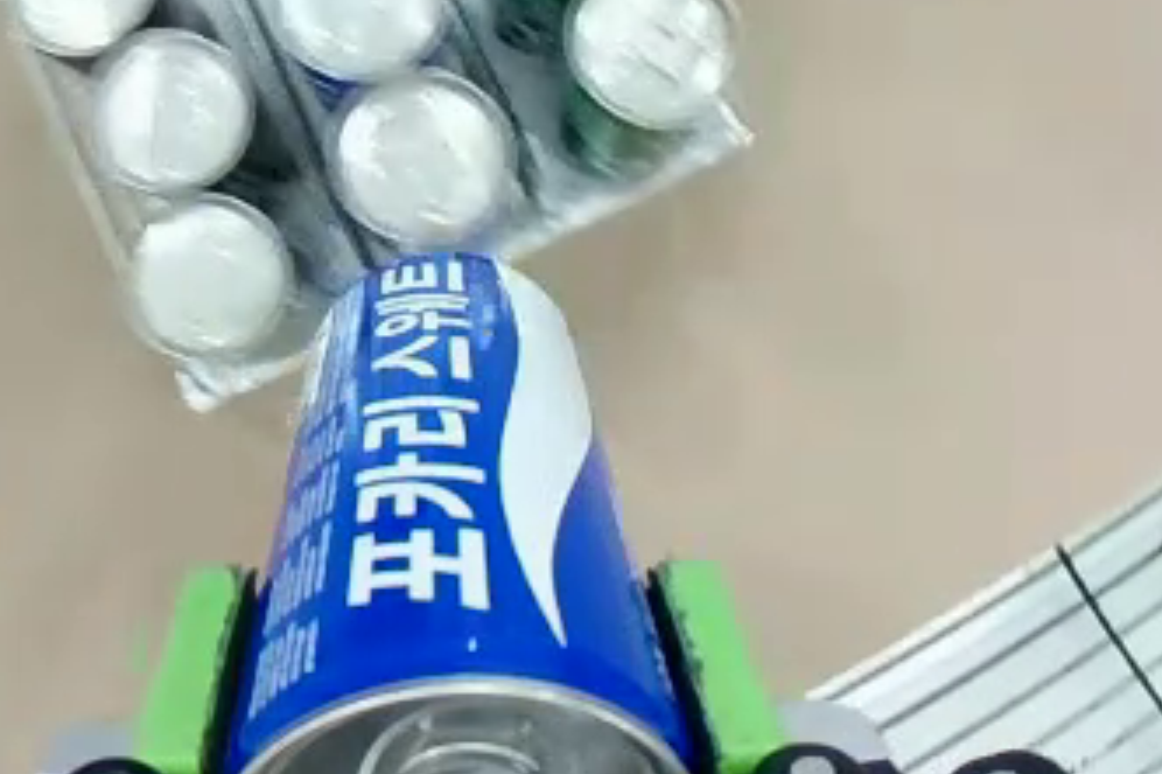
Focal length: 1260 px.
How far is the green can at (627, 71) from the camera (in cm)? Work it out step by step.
Real span ≈ 4.9 cm
Endpoints: (568, 71), (729, 71)
Apparent span = 729 − 568 = 161 px
Distance from the camera = focal length × real span / apparent span = 1260 × 4.9 / 161 = 38.3 cm
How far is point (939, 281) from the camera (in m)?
0.501
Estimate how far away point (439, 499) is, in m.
0.138
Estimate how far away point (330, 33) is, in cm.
37.2
